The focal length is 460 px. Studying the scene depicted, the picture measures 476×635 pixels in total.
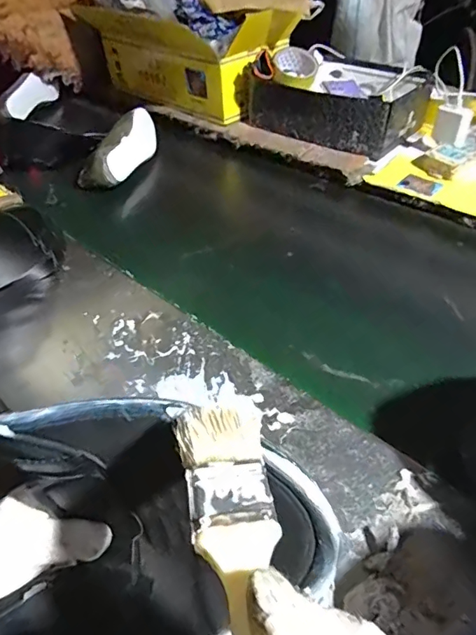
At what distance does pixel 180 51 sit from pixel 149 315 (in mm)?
647

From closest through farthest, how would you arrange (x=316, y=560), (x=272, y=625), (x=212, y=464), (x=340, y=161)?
(x=272, y=625)
(x=212, y=464)
(x=316, y=560)
(x=340, y=161)

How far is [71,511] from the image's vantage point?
0.30m

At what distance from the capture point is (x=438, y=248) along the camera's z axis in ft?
2.33

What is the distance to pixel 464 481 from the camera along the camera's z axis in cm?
40.2

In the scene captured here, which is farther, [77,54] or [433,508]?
[77,54]

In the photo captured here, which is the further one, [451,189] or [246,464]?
[451,189]

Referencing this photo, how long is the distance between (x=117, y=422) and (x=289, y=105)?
839 millimetres

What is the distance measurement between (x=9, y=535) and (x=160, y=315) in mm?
300

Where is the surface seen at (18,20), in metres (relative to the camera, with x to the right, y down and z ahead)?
(-0.496, -0.672, 1.033)

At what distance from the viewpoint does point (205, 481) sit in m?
0.19

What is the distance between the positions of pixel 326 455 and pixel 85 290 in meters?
0.38

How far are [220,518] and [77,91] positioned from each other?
50.66 inches

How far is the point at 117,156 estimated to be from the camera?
0.85 metres

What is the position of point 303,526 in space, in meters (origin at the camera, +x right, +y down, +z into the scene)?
(0.036, 0.114, 0.249)

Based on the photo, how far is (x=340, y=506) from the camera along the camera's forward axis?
38.9 centimetres

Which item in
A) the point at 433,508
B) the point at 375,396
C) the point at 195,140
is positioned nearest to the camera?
the point at 433,508

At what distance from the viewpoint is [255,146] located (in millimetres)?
947

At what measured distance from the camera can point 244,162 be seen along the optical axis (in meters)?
0.94

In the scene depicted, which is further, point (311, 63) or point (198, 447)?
point (311, 63)

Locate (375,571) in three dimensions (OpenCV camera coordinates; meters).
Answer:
(0.104, 0.191, 0.345)

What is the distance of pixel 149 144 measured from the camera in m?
0.95

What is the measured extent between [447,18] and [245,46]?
1.75m
